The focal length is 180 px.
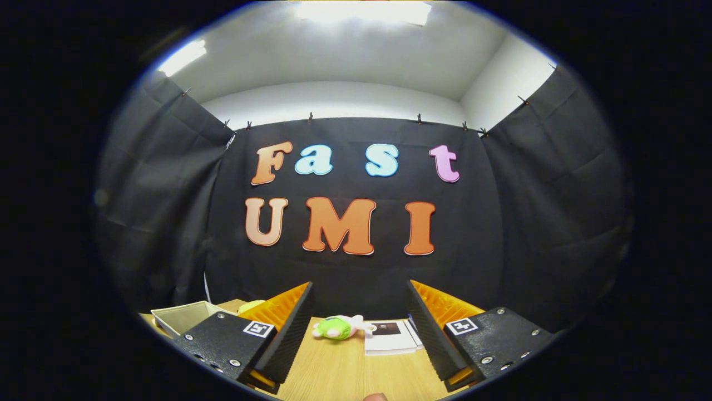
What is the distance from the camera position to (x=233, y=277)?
2.519 feet

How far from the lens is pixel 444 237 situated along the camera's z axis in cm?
84.0

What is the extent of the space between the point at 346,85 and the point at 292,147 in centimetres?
154.8

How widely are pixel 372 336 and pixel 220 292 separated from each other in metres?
0.911

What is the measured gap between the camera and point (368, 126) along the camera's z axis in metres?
1.080

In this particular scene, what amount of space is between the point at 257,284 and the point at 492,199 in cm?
141.0

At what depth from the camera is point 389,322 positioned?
1.783 feet

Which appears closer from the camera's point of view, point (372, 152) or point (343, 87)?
point (372, 152)

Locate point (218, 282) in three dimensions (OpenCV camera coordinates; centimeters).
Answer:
(-83.7, 50.3, 73.0)

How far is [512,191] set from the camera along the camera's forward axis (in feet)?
2.578

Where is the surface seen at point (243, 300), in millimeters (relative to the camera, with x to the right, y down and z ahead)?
(-651, 590, 728)

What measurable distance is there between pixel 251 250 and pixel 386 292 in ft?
2.401

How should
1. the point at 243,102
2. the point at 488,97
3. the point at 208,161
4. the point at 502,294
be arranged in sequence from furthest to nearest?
the point at 243,102, the point at 488,97, the point at 208,161, the point at 502,294

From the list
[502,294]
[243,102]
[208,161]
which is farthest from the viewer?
[243,102]

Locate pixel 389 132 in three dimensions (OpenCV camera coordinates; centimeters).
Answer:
(18.0, -54.4, 105.9)

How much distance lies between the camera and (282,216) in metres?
0.881

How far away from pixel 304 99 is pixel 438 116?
60.88 inches

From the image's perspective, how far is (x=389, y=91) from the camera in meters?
1.806

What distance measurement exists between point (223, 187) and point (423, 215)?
1200mm

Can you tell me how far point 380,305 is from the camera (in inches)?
29.01

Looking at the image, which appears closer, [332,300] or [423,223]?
[332,300]

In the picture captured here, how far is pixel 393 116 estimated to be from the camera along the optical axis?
5.391 feet

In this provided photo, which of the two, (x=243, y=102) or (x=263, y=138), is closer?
(x=263, y=138)
